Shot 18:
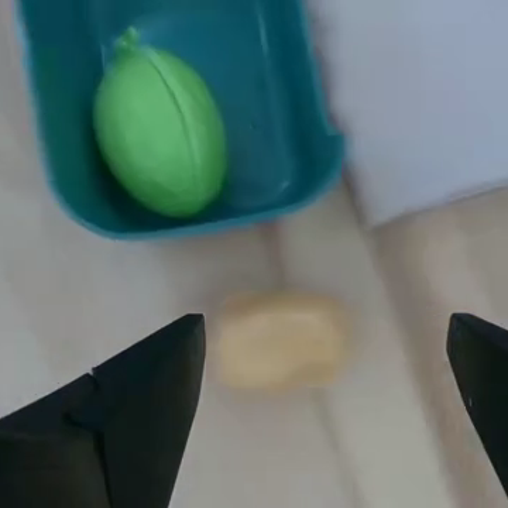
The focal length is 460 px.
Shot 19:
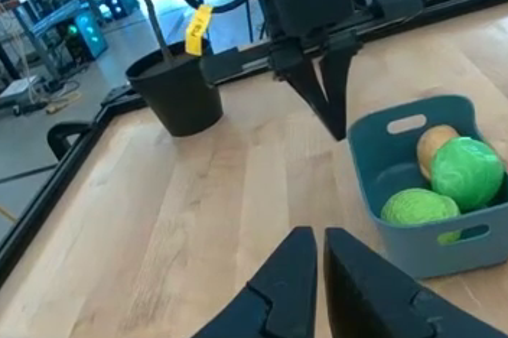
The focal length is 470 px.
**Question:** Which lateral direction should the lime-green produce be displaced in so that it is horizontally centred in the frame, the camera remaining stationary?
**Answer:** left

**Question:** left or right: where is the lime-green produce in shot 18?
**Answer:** left

